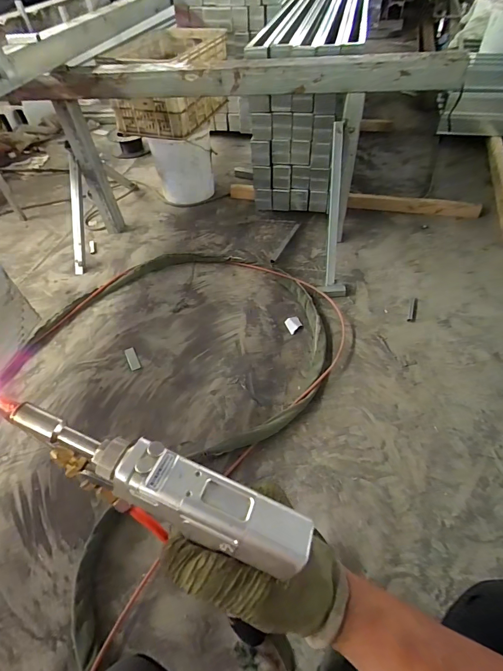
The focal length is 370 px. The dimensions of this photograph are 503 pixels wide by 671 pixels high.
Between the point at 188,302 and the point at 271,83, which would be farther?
the point at 188,302

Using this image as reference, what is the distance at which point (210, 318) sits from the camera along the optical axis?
1.34 meters

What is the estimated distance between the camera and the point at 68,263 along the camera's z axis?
1597 mm

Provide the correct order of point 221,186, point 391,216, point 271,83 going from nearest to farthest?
point 271,83 → point 391,216 → point 221,186

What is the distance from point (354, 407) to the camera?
1.09 m

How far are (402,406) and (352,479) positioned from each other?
27.4 centimetres

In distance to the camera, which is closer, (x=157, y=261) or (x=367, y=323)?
(x=367, y=323)

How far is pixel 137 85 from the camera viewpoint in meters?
1.20

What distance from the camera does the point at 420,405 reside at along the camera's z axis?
107.0 centimetres

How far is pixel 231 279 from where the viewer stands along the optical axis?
148.9 cm

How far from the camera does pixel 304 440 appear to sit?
102.4 cm

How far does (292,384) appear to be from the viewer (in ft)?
3.77

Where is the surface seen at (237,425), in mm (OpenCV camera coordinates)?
(-39, 262, 1068)

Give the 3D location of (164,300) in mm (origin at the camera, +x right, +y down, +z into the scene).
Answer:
(-340, -139, 1436)

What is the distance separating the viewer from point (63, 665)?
737mm

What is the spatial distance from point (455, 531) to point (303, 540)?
81.2 centimetres

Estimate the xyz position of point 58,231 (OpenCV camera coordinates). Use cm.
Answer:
(-92.4, -49.7, 175.3)

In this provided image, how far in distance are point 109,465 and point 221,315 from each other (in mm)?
1119

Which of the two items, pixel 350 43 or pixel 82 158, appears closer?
pixel 350 43

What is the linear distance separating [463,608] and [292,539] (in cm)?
31.0

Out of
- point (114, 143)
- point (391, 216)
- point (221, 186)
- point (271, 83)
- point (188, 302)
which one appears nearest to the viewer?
point (271, 83)

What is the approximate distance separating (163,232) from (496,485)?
1.55 m

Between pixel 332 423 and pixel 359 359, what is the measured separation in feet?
0.83
